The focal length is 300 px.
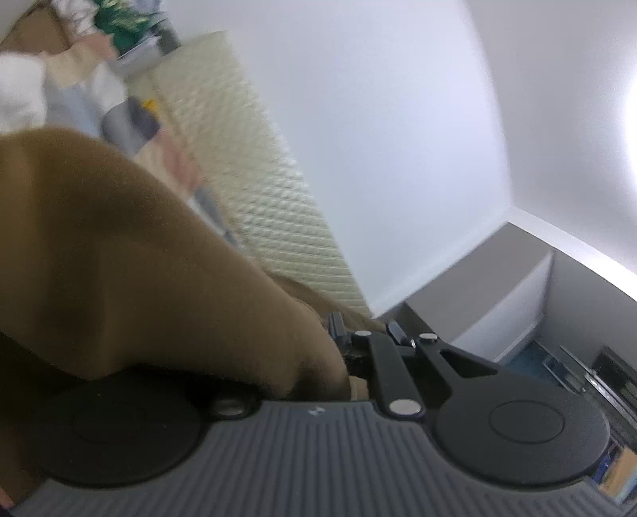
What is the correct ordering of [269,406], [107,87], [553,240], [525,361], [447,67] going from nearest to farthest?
[269,406]
[107,87]
[447,67]
[553,240]
[525,361]

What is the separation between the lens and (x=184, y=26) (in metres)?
0.940

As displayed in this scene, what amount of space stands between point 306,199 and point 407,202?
25.49 inches

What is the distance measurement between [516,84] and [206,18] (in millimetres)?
1797

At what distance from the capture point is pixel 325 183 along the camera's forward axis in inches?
57.37

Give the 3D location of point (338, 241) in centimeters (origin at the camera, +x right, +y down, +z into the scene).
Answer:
(10.8, -5.4, 160.2)

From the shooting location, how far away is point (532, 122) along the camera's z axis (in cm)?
143.1

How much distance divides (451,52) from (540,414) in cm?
195.1

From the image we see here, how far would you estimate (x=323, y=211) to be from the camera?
1.507 metres

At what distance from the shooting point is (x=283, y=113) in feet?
4.128

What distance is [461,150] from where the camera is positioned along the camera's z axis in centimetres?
165.3

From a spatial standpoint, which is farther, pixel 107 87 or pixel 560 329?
pixel 560 329

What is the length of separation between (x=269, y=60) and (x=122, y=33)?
0.679m

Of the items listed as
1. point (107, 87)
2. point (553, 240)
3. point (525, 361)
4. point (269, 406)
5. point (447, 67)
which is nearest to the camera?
point (269, 406)

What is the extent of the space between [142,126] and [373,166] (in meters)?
1.142

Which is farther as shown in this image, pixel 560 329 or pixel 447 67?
pixel 560 329

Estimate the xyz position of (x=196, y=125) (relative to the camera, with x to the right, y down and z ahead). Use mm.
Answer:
(-497, -516, 1070)

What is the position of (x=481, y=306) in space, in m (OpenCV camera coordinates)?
(0.964, 0.327, 1.554)

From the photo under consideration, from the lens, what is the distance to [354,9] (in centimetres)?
113.2

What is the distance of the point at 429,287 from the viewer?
6.030ft

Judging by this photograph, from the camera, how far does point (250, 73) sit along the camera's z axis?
1138 mm

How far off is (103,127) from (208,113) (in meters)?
0.557

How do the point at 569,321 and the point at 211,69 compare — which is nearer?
the point at 211,69
